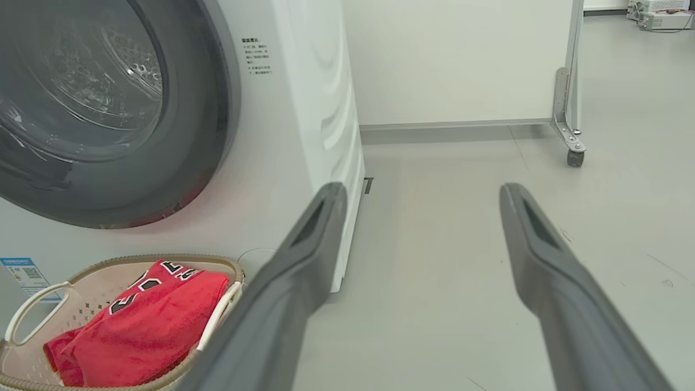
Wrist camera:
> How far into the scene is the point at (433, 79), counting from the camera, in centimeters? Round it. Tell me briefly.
In this image, the depth of the point at (433, 79) is roughly 109 cm.
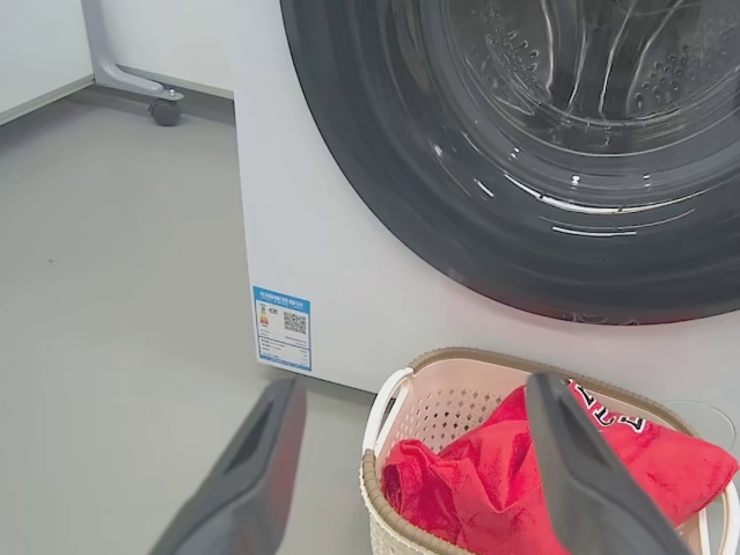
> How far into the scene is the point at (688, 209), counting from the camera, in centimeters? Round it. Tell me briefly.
In this image, the depth of the point at (688, 209) is roughly 41 cm.
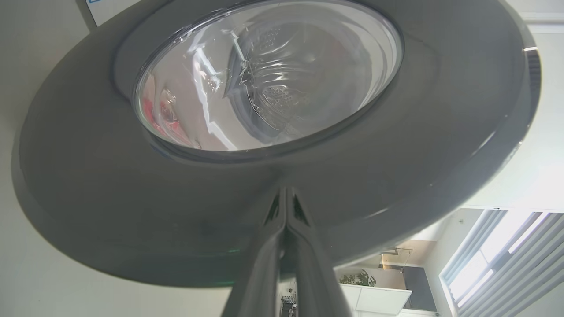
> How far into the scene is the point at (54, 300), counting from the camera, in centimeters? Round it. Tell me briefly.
In this image, the depth of the point at (54, 300) is roughly 38 cm.
